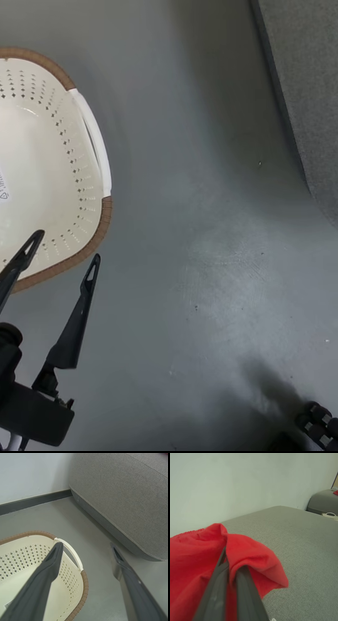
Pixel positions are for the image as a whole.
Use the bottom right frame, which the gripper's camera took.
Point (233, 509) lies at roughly 0.57 meters from the camera.
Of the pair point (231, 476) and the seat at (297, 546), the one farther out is point (231, 476).
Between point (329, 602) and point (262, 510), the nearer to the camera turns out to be point (329, 602).
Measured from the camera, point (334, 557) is 0.38 meters away.
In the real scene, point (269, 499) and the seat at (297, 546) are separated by 0.45 meters, point to point.
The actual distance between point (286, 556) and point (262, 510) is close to 0.42 meters.
